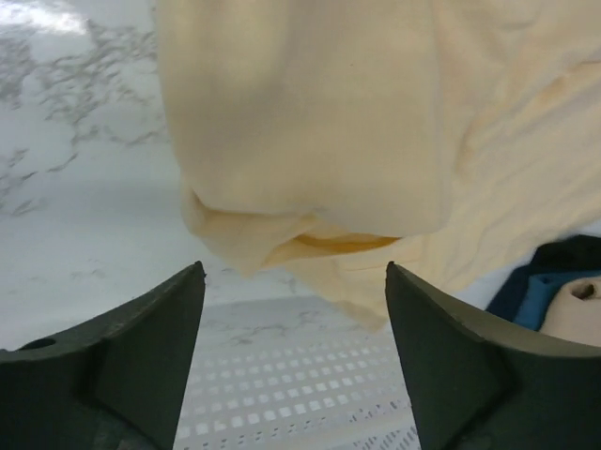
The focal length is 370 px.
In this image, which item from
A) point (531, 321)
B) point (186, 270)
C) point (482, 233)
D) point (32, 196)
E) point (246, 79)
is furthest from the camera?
point (531, 321)

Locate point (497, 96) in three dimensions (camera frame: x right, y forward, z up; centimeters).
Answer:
(13.2, 24.1, 8.6)

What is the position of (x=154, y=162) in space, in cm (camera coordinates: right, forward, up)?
(-7.7, 19.6, 3.4)

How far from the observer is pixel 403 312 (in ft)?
0.423

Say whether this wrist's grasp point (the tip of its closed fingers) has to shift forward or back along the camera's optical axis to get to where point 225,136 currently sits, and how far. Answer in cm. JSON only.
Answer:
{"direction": "forward", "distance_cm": 2.8}

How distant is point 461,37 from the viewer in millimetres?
210

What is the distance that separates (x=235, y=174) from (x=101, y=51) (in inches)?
3.12

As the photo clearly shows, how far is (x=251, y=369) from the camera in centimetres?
31.5

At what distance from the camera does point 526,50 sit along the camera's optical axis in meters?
0.228

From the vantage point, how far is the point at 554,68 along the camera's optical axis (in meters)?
0.243

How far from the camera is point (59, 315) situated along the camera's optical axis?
232 millimetres

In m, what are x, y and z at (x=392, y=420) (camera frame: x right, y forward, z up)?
(0.089, 0.349, -0.187)

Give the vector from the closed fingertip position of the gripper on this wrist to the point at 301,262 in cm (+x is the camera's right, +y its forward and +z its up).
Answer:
(0.4, 10.6, -0.5)

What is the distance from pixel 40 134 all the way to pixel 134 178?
4.6 cm

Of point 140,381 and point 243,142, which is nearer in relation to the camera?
point 140,381

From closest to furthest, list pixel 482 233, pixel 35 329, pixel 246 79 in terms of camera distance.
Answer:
pixel 246 79, pixel 35 329, pixel 482 233

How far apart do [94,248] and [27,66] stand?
10.1 centimetres

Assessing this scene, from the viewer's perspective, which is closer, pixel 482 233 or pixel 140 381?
pixel 140 381

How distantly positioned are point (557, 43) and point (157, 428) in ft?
0.981

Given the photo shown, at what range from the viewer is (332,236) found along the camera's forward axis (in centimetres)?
23.3

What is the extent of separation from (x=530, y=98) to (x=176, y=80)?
0.233 m

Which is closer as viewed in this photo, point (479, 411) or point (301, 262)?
point (479, 411)

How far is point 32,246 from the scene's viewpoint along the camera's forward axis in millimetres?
201

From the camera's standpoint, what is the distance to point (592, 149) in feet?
0.991

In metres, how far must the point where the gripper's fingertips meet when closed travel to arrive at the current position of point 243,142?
0.073

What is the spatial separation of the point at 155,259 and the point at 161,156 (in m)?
0.070

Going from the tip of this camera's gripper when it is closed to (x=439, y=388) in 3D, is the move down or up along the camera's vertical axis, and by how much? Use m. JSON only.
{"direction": "down", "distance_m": 0.023}
